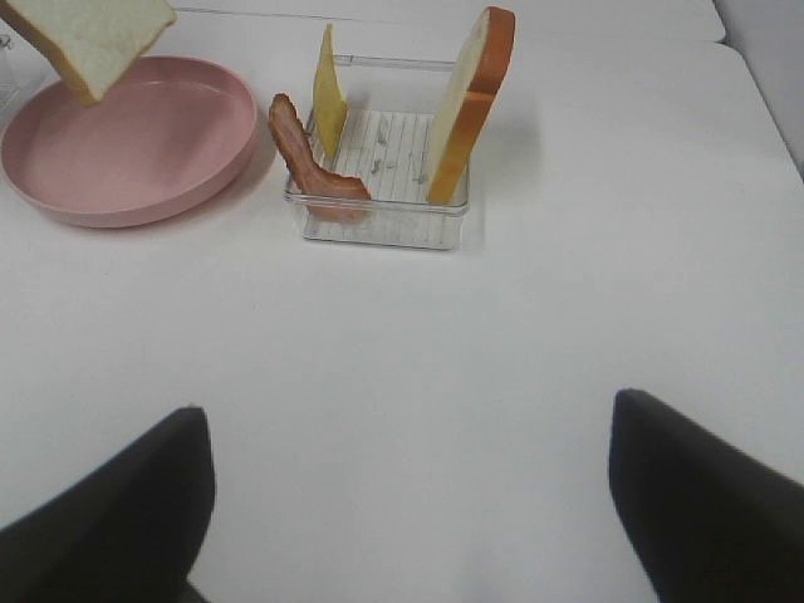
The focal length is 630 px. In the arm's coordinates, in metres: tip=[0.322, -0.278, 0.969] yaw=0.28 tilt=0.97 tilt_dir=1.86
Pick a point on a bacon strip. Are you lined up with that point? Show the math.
Bacon strip: at (310, 176)
Spot straight below the gripper: below the picture
Offset right in the picture: about -0.061 m
Offset up in the picture: about 0.280 m
Picture right, in the arm's axes = (cos(yaw), sin(yaw)) = (cos(0.28), sin(0.28)) = (0.961, 0.276)
Picture up, in the arm's axes = (-sin(yaw), cos(yaw)) = (-0.276, 0.961)
Move = offset right * picture right + offset up * picture up = -0.061 * (0.961, 0.276) + 0.280 * (-0.276, 0.961) = (-0.136, 0.252) m
New position = tip + move = (0.322, -0.278) + (-0.136, 0.252) = (0.186, -0.026) m
Distance to move = sqrt((-0.136)^2 + 0.252^2) = 0.286 m
Lined up (within 0.02 m)? 0.286 >= 0.02, so no
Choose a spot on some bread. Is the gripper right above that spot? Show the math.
Bread: at (91, 38)
Spot straight below the gripper: below the picture
Offset right in the picture: about -0.212 m
Offset up in the picture: about 0.346 m
Picture right, in the arm's axes = (cos(yaw), sin(yaw)) = (cos(0.28), sin(0.28)) = (0.961, 0.276)
Picture up, in the arm's axes = (-sin(yaw), cos(yaw)) = (-0.276, 0.961)
Move = offset right * picture right + offset up * picture up = -0.212 * (0.961, 0.276) + 0.346 * (-0.276, 0.961) = (-0.299, 0.274) m
New position = tip + move = (0.322, -0.278) + (-0.299, 0.274) = (0.023, -0.004) m
Distance to move = sqrt((-0.299)^2 + 0.274^2) = 0.406 m
Lined up (within 0.02 m)? 0.406 >= 0.02, so no
